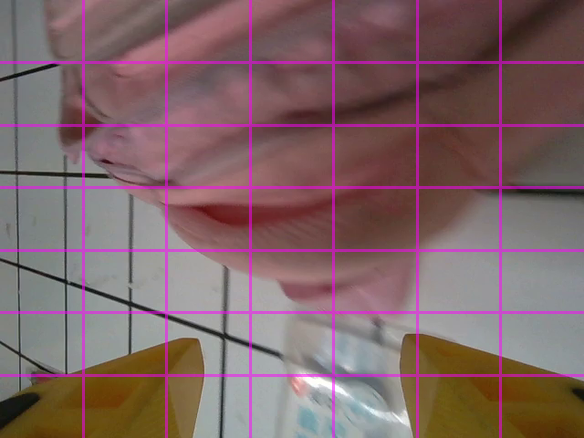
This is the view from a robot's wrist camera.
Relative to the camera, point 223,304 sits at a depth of 230 millimeters.
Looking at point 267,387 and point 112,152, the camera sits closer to point 112,152.
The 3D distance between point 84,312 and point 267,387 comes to 202 millimeters.
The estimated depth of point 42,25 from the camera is 335 millimeters.
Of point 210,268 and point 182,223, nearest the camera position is point 182,223.
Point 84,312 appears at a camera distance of 321 millimeters.
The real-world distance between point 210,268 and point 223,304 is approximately 25 millimeters.
